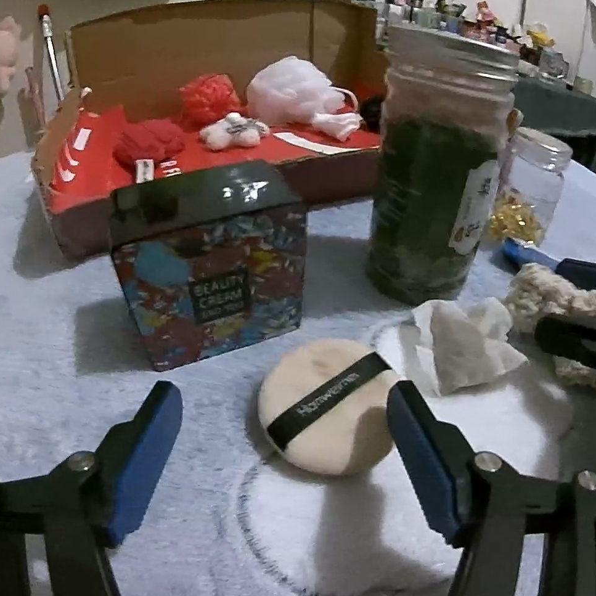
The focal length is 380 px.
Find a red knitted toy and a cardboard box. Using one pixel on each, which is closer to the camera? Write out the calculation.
Red knitted toy: pixel (208, 97), depth ≈ 33.1 cm
Cardboard box: pixel (208, 249), depth ≈ 12.4 cm
Depths: 12.4 < 33.1
Answer: cardboard box
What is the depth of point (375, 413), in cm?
12.4
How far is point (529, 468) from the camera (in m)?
0.114
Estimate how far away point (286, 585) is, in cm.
9.0
